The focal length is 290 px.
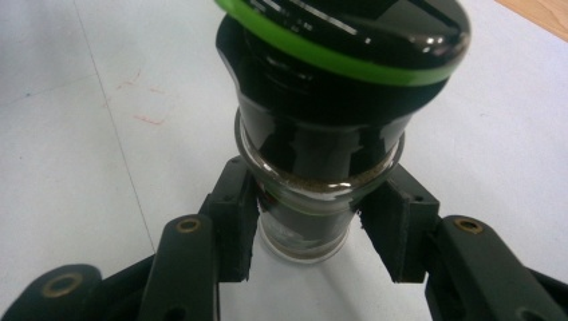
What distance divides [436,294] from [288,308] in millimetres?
70

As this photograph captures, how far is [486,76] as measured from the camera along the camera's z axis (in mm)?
188

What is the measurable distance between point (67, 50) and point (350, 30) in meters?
0.239

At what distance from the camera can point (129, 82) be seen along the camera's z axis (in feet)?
0.618

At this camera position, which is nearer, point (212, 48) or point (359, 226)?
point (359, 226)

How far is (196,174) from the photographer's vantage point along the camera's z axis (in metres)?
0.153

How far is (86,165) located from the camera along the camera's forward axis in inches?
6.17

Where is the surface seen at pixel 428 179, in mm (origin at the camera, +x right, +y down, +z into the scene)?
(75, 10, 151)

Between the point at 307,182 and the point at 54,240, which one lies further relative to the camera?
the point at 54,240

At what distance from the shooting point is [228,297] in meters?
0.123

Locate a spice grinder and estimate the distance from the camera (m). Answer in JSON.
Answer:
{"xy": [322, 194], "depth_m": 0.065}

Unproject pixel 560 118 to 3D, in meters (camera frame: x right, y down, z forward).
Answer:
(0.163, -0.025, 0.170)

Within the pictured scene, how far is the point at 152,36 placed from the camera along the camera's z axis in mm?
212

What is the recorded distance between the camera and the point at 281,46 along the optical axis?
4.3cm

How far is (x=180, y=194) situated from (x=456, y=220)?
0.123 meters

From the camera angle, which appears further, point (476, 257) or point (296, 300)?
point (296, 300)

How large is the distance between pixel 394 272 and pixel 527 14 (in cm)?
30.3

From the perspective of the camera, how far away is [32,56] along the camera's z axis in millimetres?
201
